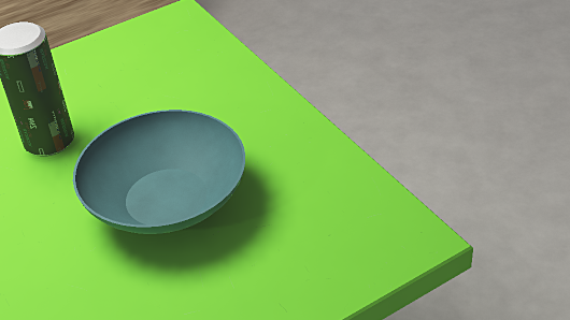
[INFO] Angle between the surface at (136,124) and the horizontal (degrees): 68°
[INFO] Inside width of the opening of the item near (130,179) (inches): 6.1 in
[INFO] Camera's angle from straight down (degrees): 48°
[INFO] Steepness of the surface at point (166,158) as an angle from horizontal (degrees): 36°
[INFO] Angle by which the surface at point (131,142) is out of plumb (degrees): 42°
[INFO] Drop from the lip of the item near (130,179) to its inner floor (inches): 1.7 in
